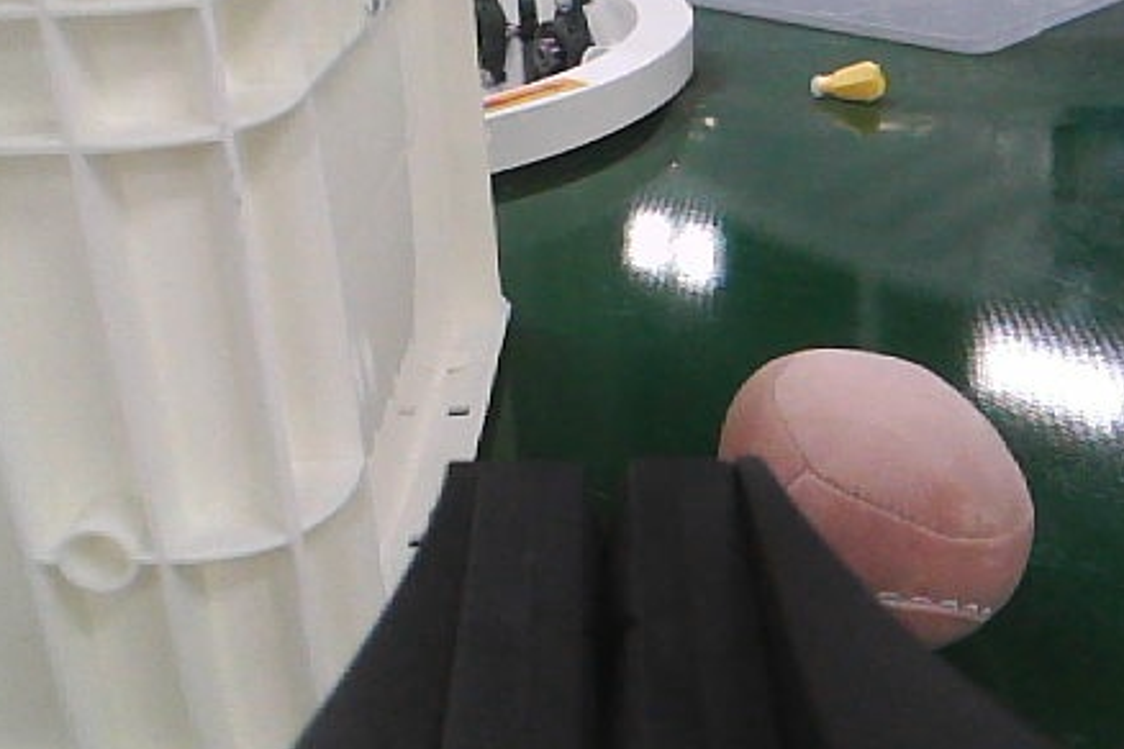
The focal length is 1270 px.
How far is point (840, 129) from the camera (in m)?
0.759
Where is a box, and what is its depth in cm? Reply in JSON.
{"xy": [119, 286], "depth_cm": 23.5}
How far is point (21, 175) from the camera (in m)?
0.229
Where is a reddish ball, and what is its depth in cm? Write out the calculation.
Position in the image: (891, 483)
Edge pixels: (770, 362), (1018, 586)
Apparent size = √((1018 − 770)² + (586 − 362)²) = 334 px
Real size ≈ 8.3 cm
Distance from the camera = focal length × real size / apparent size = 1270 × 8.3 / 334 = 31.6 cm
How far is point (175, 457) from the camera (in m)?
0.253
